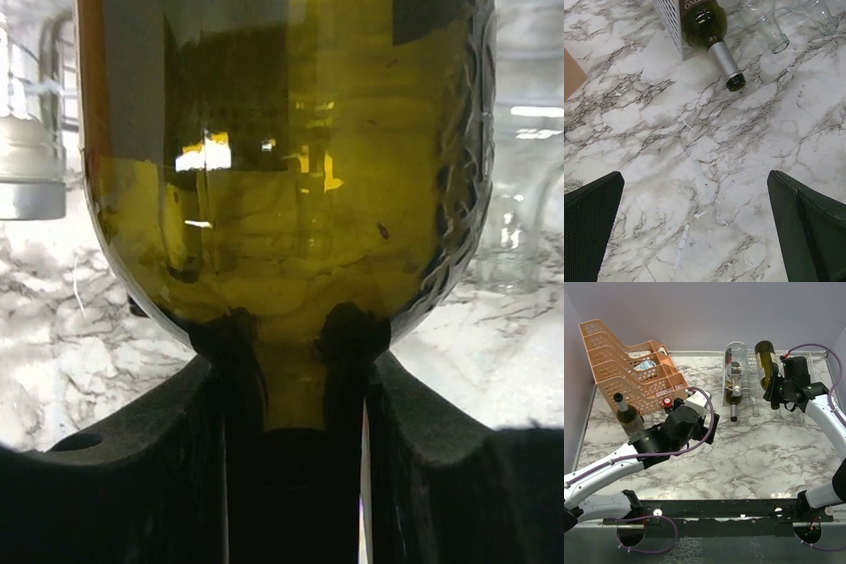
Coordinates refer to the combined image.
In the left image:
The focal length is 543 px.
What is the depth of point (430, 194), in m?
0.096
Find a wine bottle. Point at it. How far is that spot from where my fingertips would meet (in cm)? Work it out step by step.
Where the fingertips would meet: pixel (303, 337), depth ~ 14.9 cm
Wine bottle: pixel (290, 152), depth ~ 8.7 cm
Ahead = object depth - fingertip depth = 8.7 - 14.9 = -6.2 cm
Right of the fingertips ~ 0.0 cm
Down from the fingertips ~ -3.7 cm
Distance = sqrt(ahead**2 + right**2 + down**2) = sqrt((-6.2)**2 + 0.0**2 + (-3.7)**2) = 7.2 cm
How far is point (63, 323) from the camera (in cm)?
36.8
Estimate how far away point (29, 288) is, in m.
0.371
